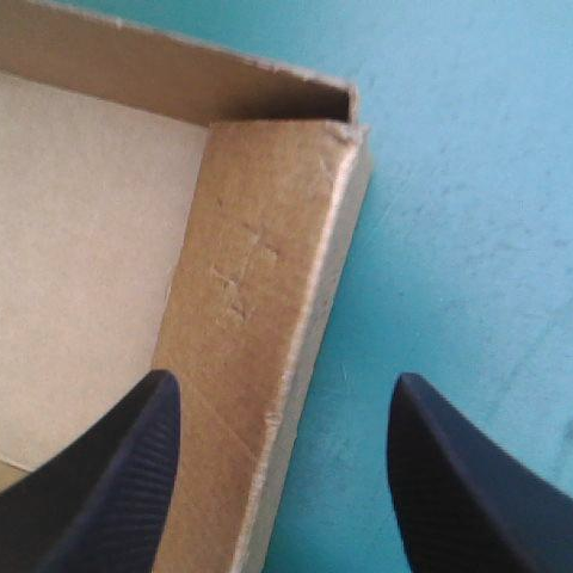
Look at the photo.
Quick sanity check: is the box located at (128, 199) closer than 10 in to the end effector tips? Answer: Yep.
